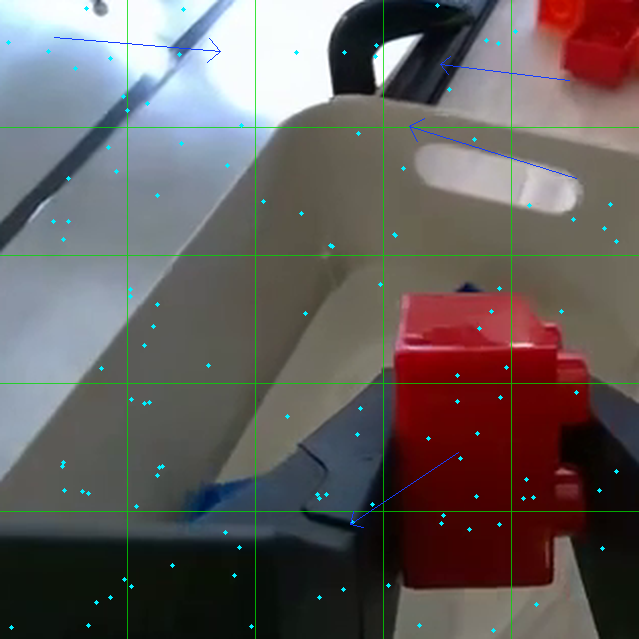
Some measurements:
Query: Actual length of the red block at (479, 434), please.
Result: Around 42 millimetres
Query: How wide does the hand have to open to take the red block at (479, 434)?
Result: Around 20 millimetres
